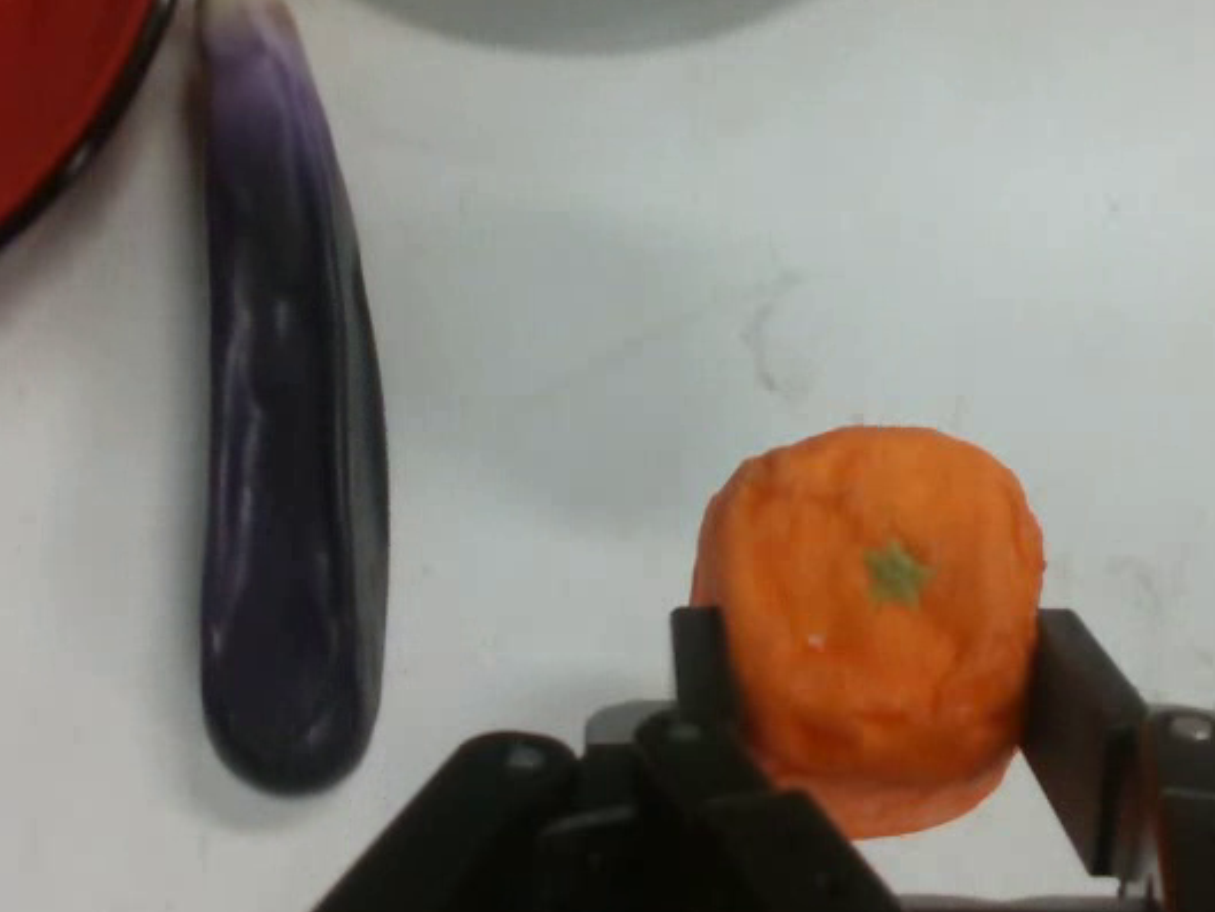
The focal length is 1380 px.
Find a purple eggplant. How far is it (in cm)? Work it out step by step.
Pixel: (292, 603)
Edge pixels: (290, 14), (295, 790)
Size in the image = sqrt((295 - 290)^2 + (790 - 14)^2) = 776 px
Actual size: about 17.7 cm
Distance = focal length * actual size / size in the image = 1380 * 17.7 / 776 = 31.5 cm
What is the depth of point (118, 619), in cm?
33.3
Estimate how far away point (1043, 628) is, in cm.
17.1
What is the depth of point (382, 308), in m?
0.345
